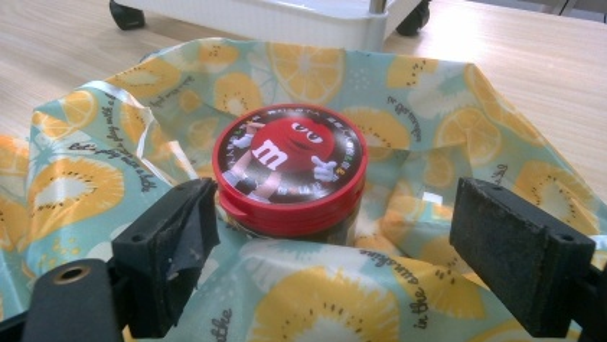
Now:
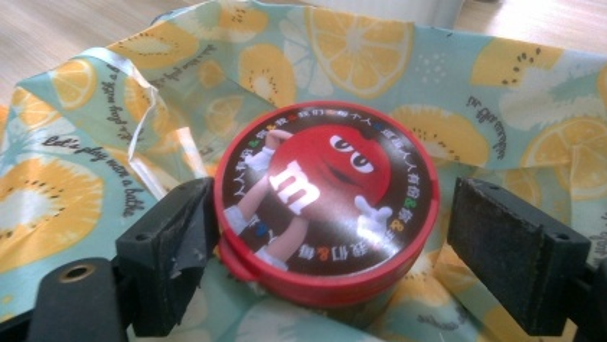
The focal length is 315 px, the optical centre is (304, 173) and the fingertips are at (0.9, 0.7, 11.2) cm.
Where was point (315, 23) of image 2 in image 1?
[274, 53]
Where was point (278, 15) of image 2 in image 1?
[246, 48]
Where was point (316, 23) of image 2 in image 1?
[275, 53]
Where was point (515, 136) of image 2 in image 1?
[425, 123]
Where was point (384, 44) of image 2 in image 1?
[325, 64]
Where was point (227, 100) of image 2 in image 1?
[204, 121]
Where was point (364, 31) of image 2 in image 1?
[310, 56]
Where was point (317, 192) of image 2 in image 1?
[285, 156]
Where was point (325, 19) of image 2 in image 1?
[281, 50]
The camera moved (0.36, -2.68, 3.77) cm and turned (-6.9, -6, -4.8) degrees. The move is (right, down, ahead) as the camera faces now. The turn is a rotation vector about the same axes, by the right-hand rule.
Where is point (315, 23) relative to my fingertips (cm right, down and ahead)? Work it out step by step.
In image 1: (274, 53)
Lens distortion: small
Corrected for the turn = (274, 53) rotated by (6.9, 6, 4.8) degrees = (319, 7)
Parallax in y = 7 - 23 = -16 px
Pixels from centre = 7 - 173 = -166 px
Depth = (focal length × move down - pixels from centre × move ahead) / parallax = (315 × (-2.68) - (-166) × 3.77) / (-16) = (-844.2 - (-625.82)) / (-16) = -218.38 / (-16) = 13.6 cm
Right of the camera = (x - centre x) × depth / focal length = (315 - 304) × 13.6 / 315 = 0.5 cm
Down from the camera = (y - centre y) × depth / focal length = (23 - 173) × 13.6 / 315 = -6.5 cm
From the fingertips = (right, down, depth) - fingertips = (0.5, -6.5, 13.6) - (0.9, 0.7, 11.2) = (-0.4, -7.2, 2.4) cm
Between the fingers? no
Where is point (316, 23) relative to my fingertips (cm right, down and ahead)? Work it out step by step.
In image 1: (275, 53)
Lens distortion: small
Corrected for the turn = (275, 53) rotated by (6.9, 6, 4.8) degrees = (320, 7)
Parallax in y = 7 - 23 = -16 px
Pixels from centre = 7 - 173 = -166 px
Depth = (focal length × move down - pixels from centre × move ahead) / parallax = (315 × (-2.68) - (-166) × 3.77) / (-16) = (-844.2 - (-625.82)) / (-16) = -218.38 / (-16) = 13.6 cm
Right of the camera = (x - centre x) × depth / focal length = (316 - 304) × 13.6 / 315 = 0.5 cm
Down from the camera = (y - centre y) × depth / focal length = (23 - 173) × 13.6 / 315 = -6.5 cm
From the fingertips = (right, down, depth) - fingertips = (0.5, -6.5, 13.6) - (0.9, 0.7, 11.2) = (-0.4, -7.2, 2.4) cm
Between the fingers? no
